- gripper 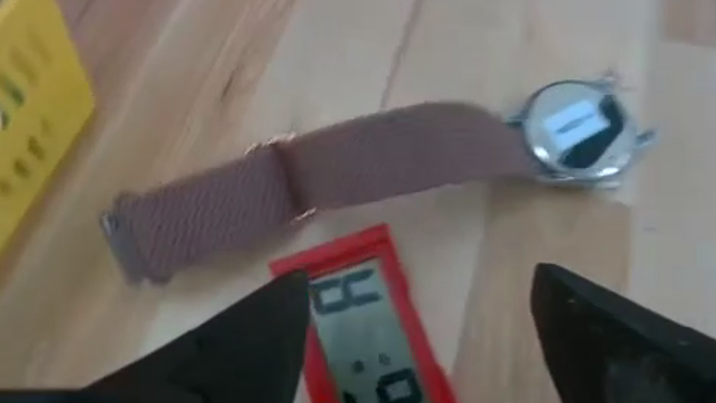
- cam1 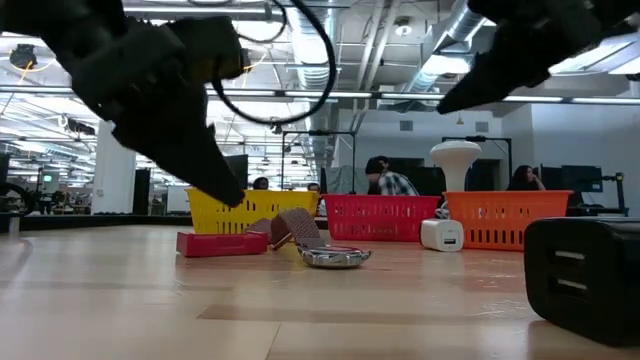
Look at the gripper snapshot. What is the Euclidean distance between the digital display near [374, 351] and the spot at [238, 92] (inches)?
4.0 inches.
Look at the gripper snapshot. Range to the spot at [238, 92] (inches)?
7.0 inches.
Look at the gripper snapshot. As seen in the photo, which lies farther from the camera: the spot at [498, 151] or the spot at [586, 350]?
The spot at [498, 151].
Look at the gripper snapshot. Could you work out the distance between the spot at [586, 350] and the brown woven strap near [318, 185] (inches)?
3.3 inches.
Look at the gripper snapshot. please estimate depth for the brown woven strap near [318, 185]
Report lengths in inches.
5.6 inches.
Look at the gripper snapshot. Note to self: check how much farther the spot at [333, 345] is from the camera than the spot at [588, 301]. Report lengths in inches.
2.0 inches.
